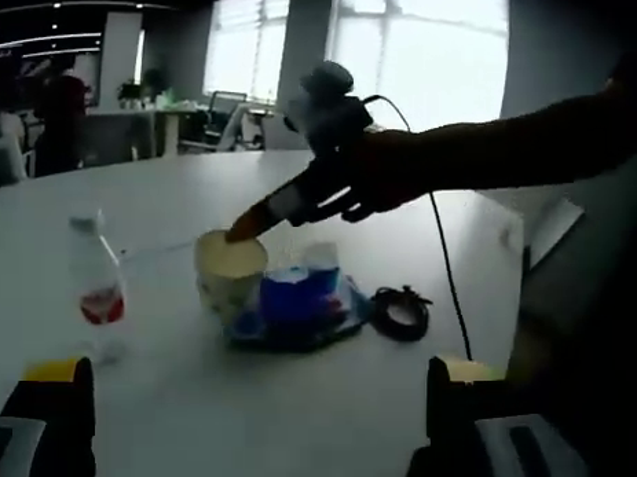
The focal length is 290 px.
the white worktop at column 301, row 425 z-depth: 25.4 cm.
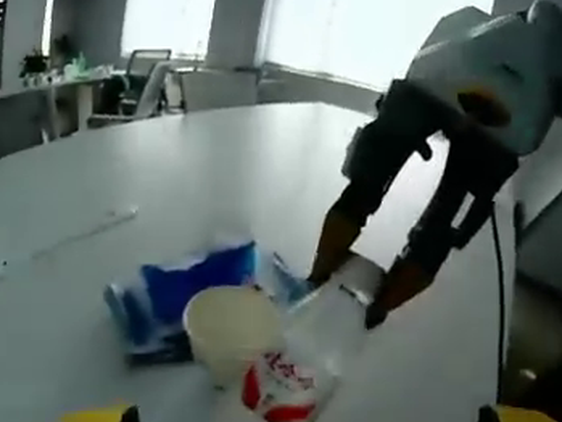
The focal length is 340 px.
the cream paper cup at column 229, row 329 z-depth: 27.3 cm.
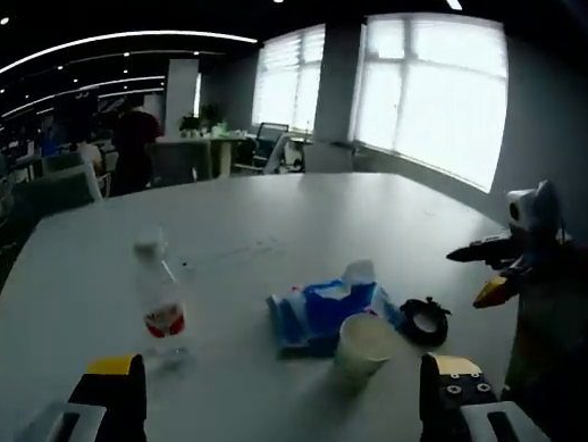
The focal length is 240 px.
pixel column 369, row 203 z-depth: 83.4 cm.
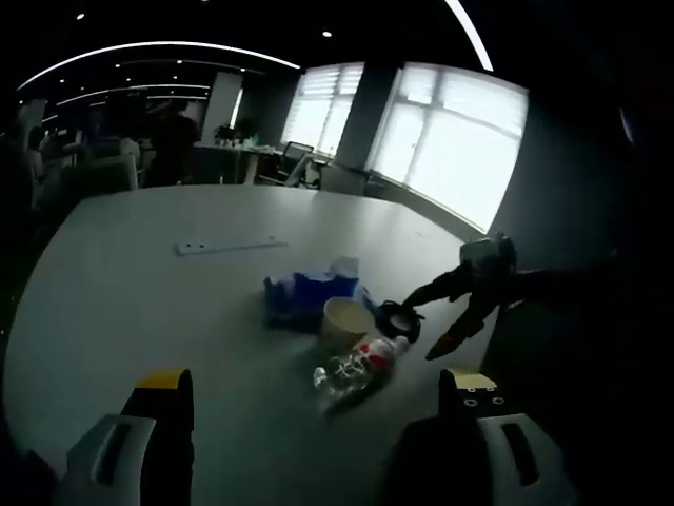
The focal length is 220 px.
the bottle at column 363, row 364 z-depth: 28.4 cm.
